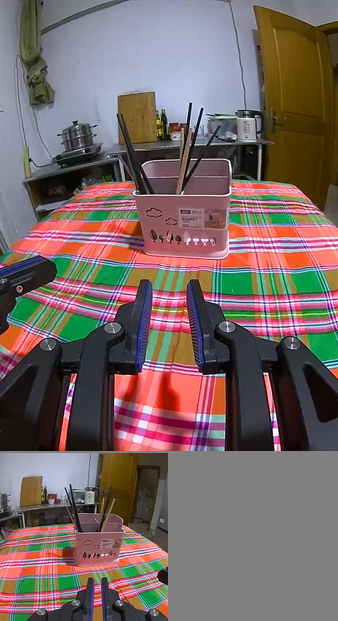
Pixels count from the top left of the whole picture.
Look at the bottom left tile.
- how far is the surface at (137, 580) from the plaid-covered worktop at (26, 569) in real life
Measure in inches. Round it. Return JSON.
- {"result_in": 13}
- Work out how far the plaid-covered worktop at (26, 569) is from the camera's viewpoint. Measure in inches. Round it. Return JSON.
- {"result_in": 12}
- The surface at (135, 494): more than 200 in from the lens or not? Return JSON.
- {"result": false}
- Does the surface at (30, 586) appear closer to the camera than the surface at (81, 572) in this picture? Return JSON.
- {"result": true}
